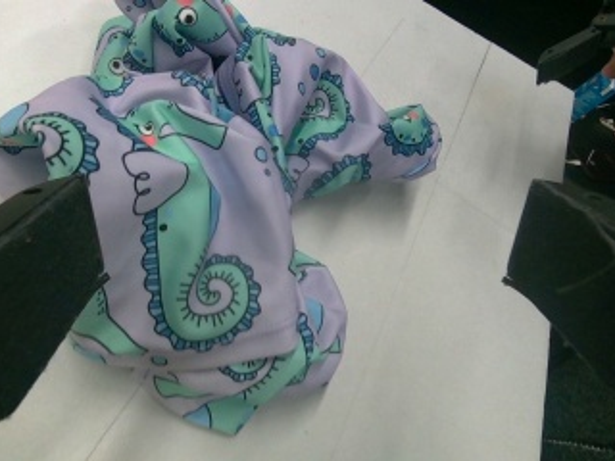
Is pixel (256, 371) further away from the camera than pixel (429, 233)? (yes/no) No
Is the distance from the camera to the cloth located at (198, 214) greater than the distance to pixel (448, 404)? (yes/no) No
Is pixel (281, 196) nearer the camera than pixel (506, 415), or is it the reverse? Pixel (281, 196)
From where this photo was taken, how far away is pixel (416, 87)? 0.375 m
